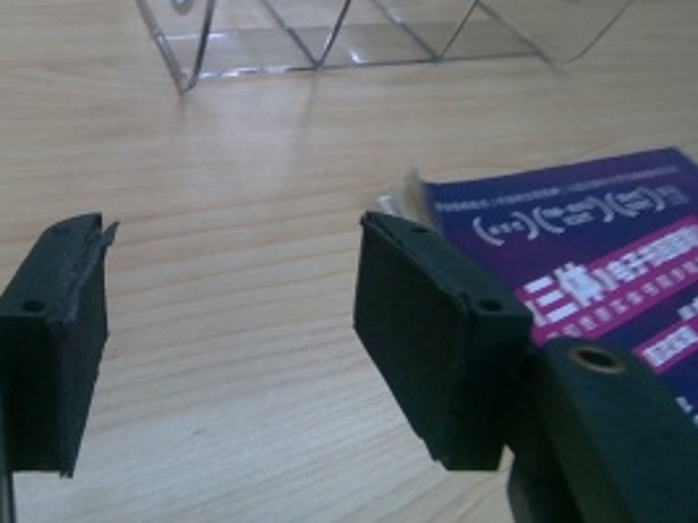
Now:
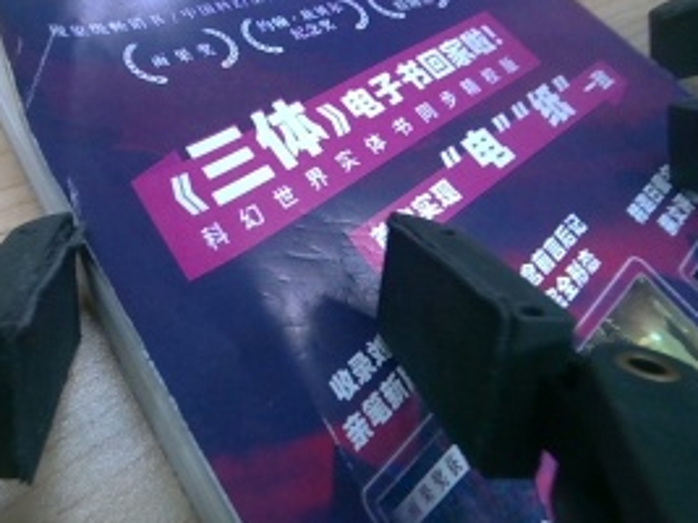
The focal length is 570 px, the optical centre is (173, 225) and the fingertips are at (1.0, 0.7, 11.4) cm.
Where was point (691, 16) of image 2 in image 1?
out of view
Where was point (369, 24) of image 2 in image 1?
[614, 219]
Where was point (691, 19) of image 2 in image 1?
out of view
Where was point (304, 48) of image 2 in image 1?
[577, 231]
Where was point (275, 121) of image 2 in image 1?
[570, 276]
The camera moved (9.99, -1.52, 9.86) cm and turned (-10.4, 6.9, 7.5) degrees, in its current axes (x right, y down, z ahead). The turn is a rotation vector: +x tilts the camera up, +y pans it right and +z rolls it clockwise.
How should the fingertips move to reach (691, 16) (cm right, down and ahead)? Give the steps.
Match in image 1: out of view, so can't triangulate
Depth by eye ≈ 16.8 cm
Right of the camera = (x - centre x) · depth / focal length = (691 - 173) · 16.8 / 570 = 15.3 cm
Down from the camera = (y - centre y) · depth / focal length = (16 - 225) · 16.8 / 570 = -6.2 cm
From the fingertips = (right, down, depth) - fingertips = (15.3, -6.2, 16.8) - (1.0, 0.7, 11.4) = (14.3, -6.9, 5.4) cm
Between the fingers? no
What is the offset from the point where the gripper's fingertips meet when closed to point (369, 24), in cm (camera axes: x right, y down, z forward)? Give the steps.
Match in image 1: (614, 219)
Lens distortion: small
Without the rotation = (614, 219) rotated by (10.4, -6.9, -7.5) degrees = (512, 68)
Parallax in x = 512 - 369 = 143 px
Pixels from centre = 512 - 173 = 339 px
Depth = (focal length · move right - pixels from centre · move ahead) / parallax = (570 · 9.99 - 339 · 9.86) / 143 = (5694.3 - 3342.54) / 143 = 2351.76 / 143 = 16.4 cm
Right of the camera = (x - centre x) · depth / focal length = (369 - 173) · 16.4 / 570 = 5.6 cm
Down from the camera = (y - centre y) · depth / focal length = (24 - 225) · 16.4 / 570 = -5.8 cm
From the fingertips = (right, down, depth) - fingertips = (5.6, -5.8, 16.4) - (1.0, 0.7, 11.4) = (4.6, -6.5, 5.0) cm
Between the fingers? no
